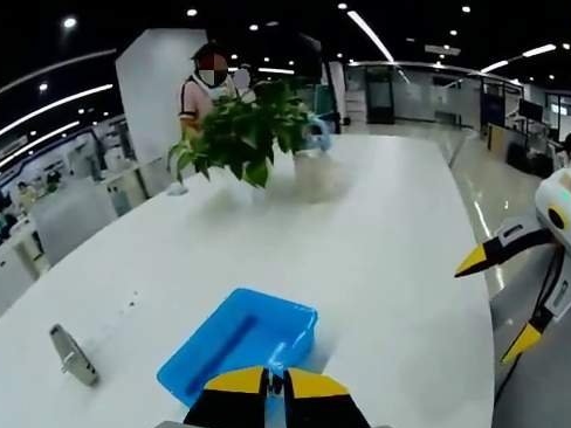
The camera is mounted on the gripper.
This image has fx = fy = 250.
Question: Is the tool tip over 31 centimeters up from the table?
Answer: No.

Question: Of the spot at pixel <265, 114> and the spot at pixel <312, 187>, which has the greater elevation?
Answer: The one that's higher is the spot at pixel <265, 114>.

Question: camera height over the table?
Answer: The camera is 27.3 centimeters above the table.

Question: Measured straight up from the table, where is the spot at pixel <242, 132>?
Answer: The spot at pixel <242, 132> is 21.4 centimeters above the table.

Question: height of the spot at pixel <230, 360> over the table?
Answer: Relative to the table, the height of the spot at pixel <230, 360> is 0.0 centimeters.

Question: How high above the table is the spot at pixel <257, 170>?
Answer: Relative to the table, the height of the spot at pixel <257, 170> is 10.9 centimeters.

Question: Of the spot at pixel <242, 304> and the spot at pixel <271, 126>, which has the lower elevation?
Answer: Of the spot at pixel <242, 304> and the spot at pixel <271, 126>, the spot at pixel <242, 304> is lower.

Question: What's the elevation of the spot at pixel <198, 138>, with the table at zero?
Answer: Relative to the table, the height of the spot at pixel <198, 138> is 22.0 centimeters.

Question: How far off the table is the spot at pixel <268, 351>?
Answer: Relative to the table, the height of the spot at pixel <268, 351> is 0.0 centimeters.

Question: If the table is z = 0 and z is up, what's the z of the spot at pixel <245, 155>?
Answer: Relative to the table, the height of the spot at pixel <245, 155> is 15.0 centimeters.

